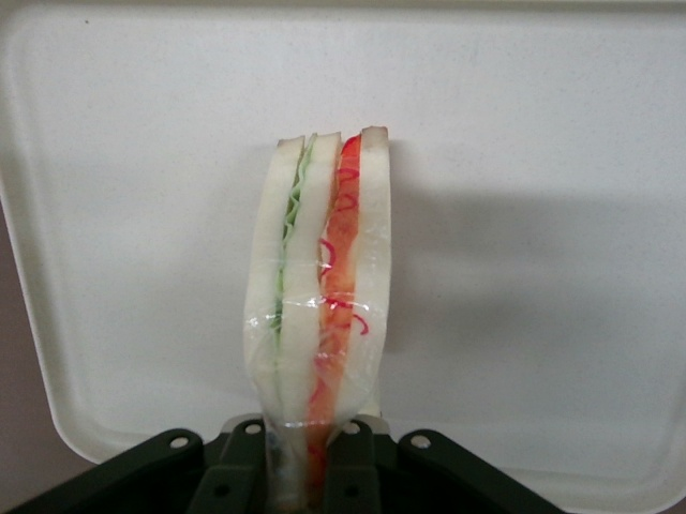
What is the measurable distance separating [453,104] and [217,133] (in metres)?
0.114

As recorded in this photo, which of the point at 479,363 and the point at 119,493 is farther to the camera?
the point at 479,363

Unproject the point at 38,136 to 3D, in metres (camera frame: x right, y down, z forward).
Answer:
(-0.158, -0.065, 0.212)

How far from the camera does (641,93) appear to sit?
18.0 centimetres

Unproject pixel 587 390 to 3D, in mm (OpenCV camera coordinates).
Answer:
(133, 70, 227)

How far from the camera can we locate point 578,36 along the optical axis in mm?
176

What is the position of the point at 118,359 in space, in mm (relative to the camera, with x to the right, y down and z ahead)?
(-139, 59, 252)

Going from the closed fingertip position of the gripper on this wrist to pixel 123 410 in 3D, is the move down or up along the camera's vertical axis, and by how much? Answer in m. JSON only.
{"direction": "down", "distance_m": 0.042}

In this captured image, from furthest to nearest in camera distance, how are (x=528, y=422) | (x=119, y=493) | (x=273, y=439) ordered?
(x=528, y=422) > (x=273, y=439) > (x=119, y=493)

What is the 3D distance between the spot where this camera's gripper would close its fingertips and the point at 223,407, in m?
0.118

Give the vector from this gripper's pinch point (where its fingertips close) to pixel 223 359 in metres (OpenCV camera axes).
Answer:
(-0.060, 0.005, 0.081)

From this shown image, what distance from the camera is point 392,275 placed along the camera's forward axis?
0.714 feet

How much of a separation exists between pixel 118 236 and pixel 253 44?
124 millimetres

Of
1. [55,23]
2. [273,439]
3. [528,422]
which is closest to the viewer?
[273,439]

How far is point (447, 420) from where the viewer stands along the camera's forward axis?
0.796 feet

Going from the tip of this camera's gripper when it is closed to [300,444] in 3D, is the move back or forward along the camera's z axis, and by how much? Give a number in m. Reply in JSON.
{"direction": "back", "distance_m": 0.043}

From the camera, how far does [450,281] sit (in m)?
0.216

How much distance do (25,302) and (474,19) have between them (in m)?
0.286

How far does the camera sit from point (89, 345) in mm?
251

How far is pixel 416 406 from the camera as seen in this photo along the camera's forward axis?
242 mm

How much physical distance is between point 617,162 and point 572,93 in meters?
0.038

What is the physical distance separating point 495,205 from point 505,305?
0.054 m

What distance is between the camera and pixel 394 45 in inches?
7.23

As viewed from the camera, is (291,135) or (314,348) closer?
(314,348)

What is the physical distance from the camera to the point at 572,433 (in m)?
0.237

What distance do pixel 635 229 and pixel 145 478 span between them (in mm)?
222

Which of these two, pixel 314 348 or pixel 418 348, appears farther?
pixel 418 348
